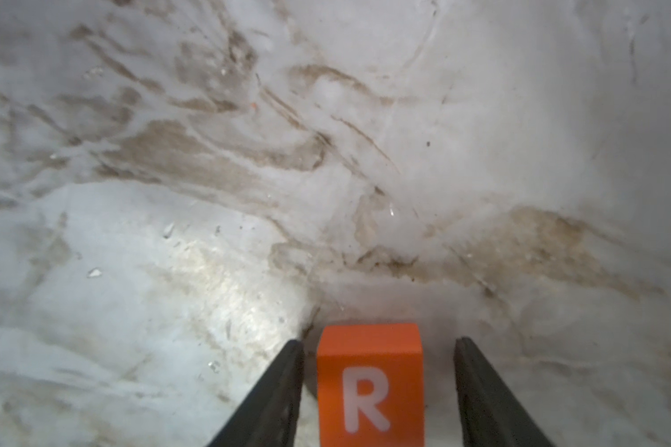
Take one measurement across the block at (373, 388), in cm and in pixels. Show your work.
True size ≈ 2.9 cm
Endpoints: (317, 390), (423, 387)
Apparent size = √((423 - 317)² + (390 - 387)²) = 106 px
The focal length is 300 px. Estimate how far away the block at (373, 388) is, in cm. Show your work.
Distance = focal length × true size / apparent size = 300 × 2.9 / 106 = 8.2 cm
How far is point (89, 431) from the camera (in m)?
0.101
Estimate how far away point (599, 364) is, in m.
0.099
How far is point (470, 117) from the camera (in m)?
0.095
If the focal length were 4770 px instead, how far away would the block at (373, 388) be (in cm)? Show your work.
Distance = focal length × true size / apparent size = 4770 × 2.9 / 106 = 130.5 cm
